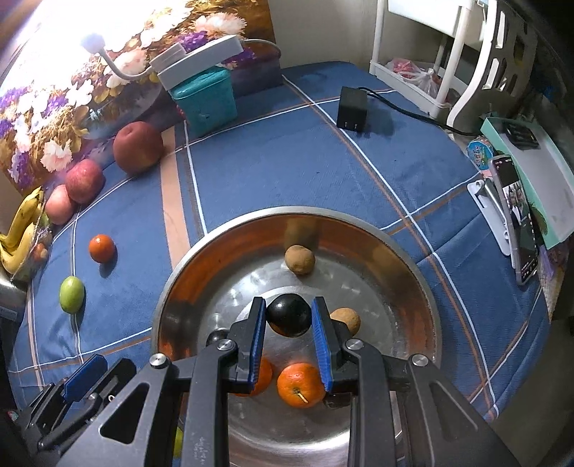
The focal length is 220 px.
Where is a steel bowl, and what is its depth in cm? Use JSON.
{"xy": [413, 273], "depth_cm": 15.1}
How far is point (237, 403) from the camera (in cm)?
15.1
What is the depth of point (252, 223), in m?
0.179
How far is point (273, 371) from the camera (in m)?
0.161
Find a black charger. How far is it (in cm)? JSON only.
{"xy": [352, 110], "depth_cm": 22.5}
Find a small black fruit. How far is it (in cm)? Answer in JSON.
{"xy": [289, 314], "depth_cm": 10.9}
